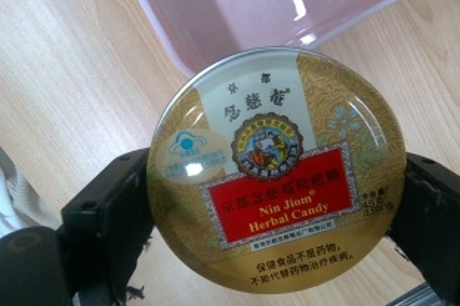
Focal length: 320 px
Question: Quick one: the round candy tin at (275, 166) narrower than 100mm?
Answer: Yes

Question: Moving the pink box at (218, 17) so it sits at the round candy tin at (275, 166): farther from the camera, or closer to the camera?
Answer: Closer

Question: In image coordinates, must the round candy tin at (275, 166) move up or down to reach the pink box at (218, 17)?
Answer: Up

